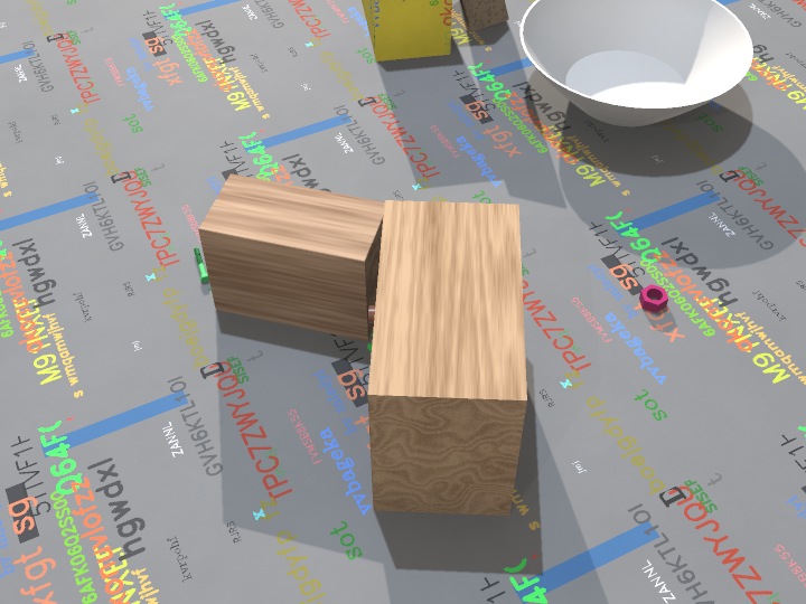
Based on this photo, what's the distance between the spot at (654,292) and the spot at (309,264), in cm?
18.6 cm.
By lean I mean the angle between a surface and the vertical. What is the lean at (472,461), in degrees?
0°.
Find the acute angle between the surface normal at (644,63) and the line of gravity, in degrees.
0°.
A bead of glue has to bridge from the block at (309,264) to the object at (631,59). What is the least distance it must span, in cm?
15.4 cm.
